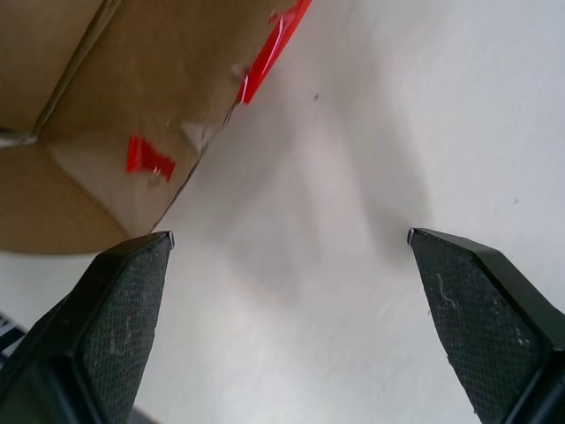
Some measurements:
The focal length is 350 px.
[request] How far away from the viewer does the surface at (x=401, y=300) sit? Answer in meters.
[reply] 0.115 m
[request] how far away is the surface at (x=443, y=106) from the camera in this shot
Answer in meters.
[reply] 0.105 m
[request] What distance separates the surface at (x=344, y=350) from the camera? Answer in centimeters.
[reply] 12.2 cm
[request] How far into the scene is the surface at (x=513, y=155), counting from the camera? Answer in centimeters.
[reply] 10.3 cm
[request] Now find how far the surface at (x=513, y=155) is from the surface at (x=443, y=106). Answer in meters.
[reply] 0.025 m
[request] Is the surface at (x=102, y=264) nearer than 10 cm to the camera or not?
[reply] Yes
